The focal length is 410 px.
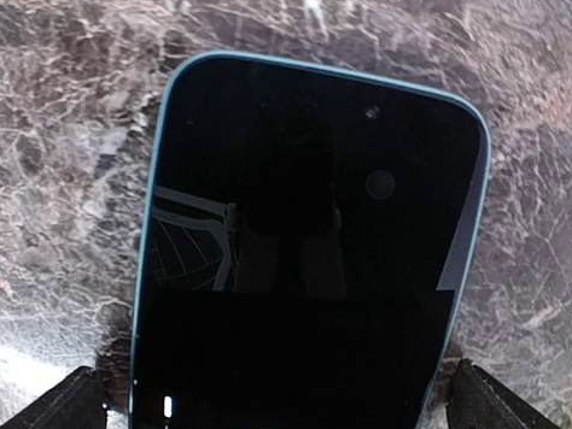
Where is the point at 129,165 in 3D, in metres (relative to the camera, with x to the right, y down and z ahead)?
(-0.036, -0.011, 0.091)

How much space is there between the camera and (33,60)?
0.288 ft

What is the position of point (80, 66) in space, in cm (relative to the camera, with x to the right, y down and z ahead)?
(-5.1, -3.6, 8.8)

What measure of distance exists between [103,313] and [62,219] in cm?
2.6

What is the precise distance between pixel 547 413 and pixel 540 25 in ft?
0.377

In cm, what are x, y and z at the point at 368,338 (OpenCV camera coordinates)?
(2.0, 3.0, 9.6)

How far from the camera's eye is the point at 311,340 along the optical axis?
0.316 ft

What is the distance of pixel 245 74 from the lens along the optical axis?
0.291ft

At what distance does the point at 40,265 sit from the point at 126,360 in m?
0.033

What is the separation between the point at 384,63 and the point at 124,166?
65mm

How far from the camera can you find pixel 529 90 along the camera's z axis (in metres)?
0.091

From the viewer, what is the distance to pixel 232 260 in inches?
3.69

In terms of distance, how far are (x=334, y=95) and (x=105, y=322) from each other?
7.9 centimetres

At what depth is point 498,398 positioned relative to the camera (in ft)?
0.251

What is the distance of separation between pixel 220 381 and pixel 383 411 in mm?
43

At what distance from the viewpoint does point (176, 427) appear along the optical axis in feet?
0.325

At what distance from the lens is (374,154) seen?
0.300 ft

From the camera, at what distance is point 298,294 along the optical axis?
9.5 cm
